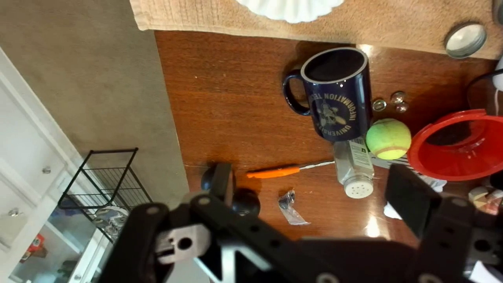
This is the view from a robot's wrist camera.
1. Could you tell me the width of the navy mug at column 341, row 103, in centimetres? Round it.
12 centimetres
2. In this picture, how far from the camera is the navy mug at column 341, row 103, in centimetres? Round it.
35 centimetres
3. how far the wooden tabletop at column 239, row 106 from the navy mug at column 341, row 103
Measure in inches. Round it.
7 inches
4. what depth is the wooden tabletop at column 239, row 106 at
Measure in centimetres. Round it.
46 centimetres
